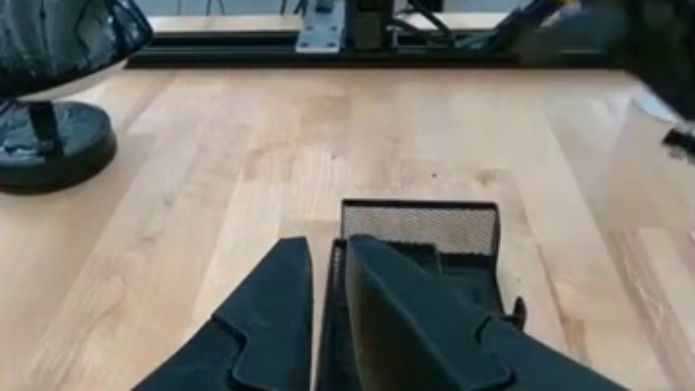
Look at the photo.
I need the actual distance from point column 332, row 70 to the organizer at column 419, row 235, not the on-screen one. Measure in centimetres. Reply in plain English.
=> I'd say 33.2 cm.
